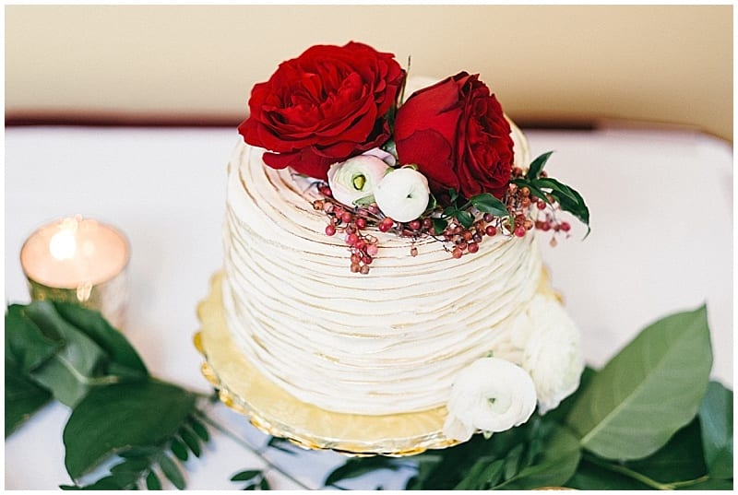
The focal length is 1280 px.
Measured in 3D, the distance from the scalloped gold cake stand located at (296, 411) to the mercury glass votive holder located at (79, 265) is 198 mm.
In camera coordinates, the white frosted cake located at (408, 284) has a depth of 642 mm.
In the real scene, the white frosted cake located at (408, 284) and the floral cake topper located at (401, 152) are separated by 66 mm, point to point.
